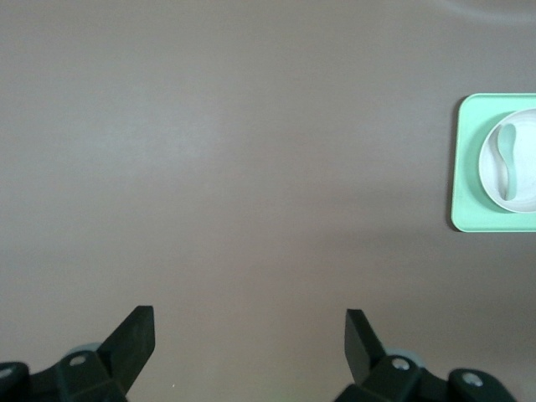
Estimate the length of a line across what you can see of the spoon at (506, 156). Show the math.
True span ≈ 14.5 cm
Opposite edges: (506, 124), (507, 200)
Span in the image = √((507 − 506)² + (200 − 124)²) = 76 px
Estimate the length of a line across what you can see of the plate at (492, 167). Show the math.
True span ≈ 17.8 cm
Opposite edges: (507, 116), (507, 209)
Span in the image = 209 − 116 = 93 px
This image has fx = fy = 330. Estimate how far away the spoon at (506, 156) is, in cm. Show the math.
Distance = focal length × true span / span in the image = 330 × 14.5 / 76 = 63.0 cm
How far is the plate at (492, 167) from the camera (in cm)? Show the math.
Distance = focal length × true span / span in the image = 330 × 17.8 / 93 = 63.2 cm
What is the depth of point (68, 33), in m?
0.593
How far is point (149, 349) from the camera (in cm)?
14.7
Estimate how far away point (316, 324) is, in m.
0.667
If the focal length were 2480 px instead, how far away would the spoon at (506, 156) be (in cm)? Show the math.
Distance = focal length × true span / span in the image = 2480 × 14.5 / 76 = 473.2 cm
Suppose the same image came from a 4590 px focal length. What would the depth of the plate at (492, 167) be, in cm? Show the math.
Distance = focal length × true span / span in the image = 4590 × 17.8 / 93 = 878.5 cm
